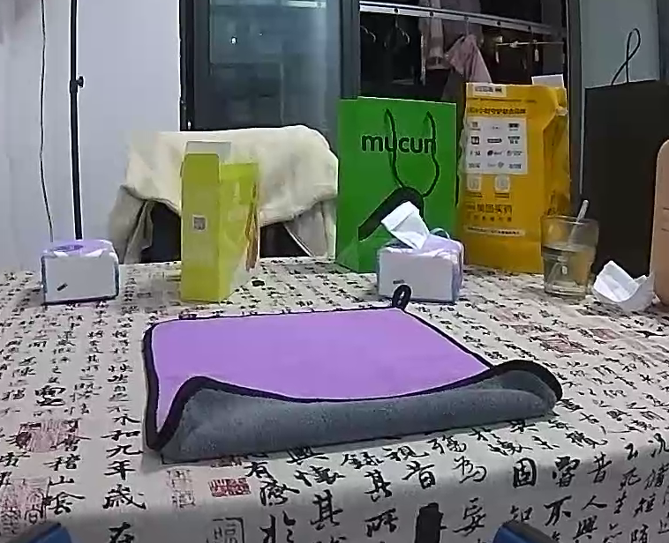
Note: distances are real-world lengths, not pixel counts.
Query: Distance from the point at (612, 244) to the point at (277, 69)? A rough figure will do. Say it as you would aloud.
Result: one hundred eighty centimetres
Query: Give me the range from the camera to the point at (291, 189). A rough figure will do. Say it as you would aloud.
Result: one hundred eighty-two centimetres
Query: Depth reading at the point at (171, 256)? A rough figure will do. Say it as you would aloud.
Result: one hundred seventy-five centimetres
Query: Camera distance of the point at (612, 244)? A rough figure will do. Say it as you would aloud.
Result: one hundred centimetres
Query: dist the point at (484, 70) to the point at (317, 91)? A rough figure will do. Say it as you would aloud.
Result: one hundred one centimetres
Query: Let me know the depth of the point at (317, 91). A rough figure will do. Say it as you would aloud.
Result: two hundred fifty-five centimetres
Query: how far away is the point at (484, 70) from the camera in this shot
A rough figure will do. Say it as you would aloud.
Result: three hundred ten centimetres
